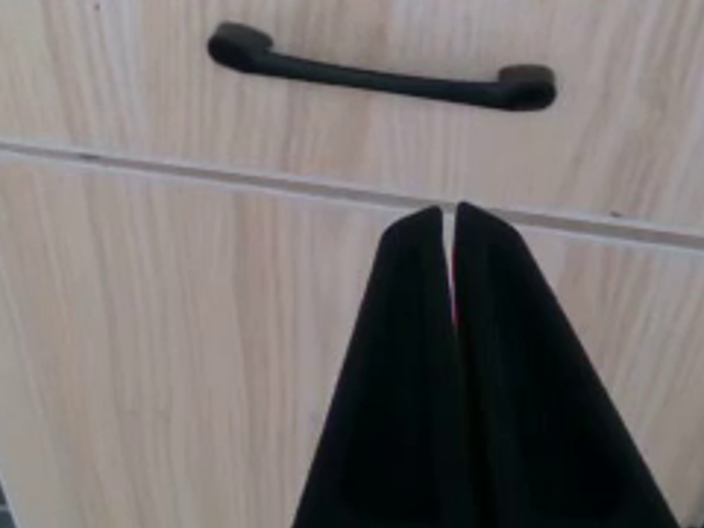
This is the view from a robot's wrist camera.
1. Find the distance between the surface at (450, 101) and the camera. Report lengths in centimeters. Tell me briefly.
Estimated at 32.7 centimetres.
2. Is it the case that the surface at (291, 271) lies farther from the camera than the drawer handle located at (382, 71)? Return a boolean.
True
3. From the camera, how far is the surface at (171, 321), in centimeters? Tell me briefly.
The camera is 45.0 centimetres from the surface at (171, 321).
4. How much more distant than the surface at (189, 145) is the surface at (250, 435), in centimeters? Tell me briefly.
The gap is 12.3 centimetres.
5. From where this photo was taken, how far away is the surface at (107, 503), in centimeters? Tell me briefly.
It's 57.3 centimetres away.
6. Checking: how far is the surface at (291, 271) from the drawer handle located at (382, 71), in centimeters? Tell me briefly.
~10.9 centimetres
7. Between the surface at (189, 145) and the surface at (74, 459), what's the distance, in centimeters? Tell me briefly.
Close to 24.6 centimetres.
